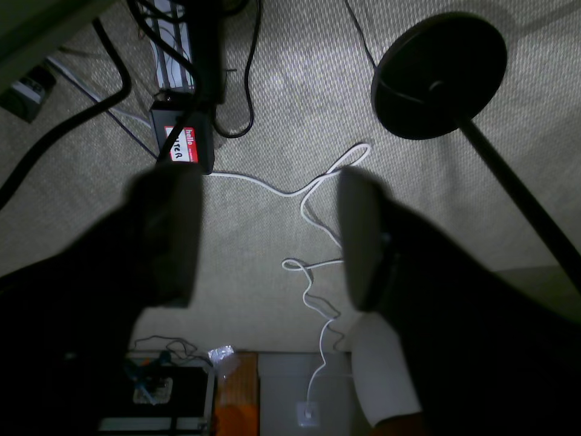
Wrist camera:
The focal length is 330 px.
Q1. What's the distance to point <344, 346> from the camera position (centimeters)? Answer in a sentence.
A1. From where the picture was taken, point <344, 346> is about 149.7 cm away.

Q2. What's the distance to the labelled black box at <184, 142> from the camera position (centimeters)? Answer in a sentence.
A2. From where the picture was taken, the labelled black box at <184, 142> is about 57.3 cm away.

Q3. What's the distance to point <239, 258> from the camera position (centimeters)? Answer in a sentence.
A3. From where the picture was taken, point <239, 258> is about 99.0 cm away.

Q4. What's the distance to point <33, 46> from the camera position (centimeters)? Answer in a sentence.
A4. From where the picture was taken, point <33, 46> is about 16.3 cm away.

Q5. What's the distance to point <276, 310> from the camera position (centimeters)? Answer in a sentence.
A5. From where the picture was taken, point <276, 310> is about 123.0 cm away.

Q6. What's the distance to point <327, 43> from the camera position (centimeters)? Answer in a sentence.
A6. From where the picture was taken, point <327, 43> is about 55.8 cm away.

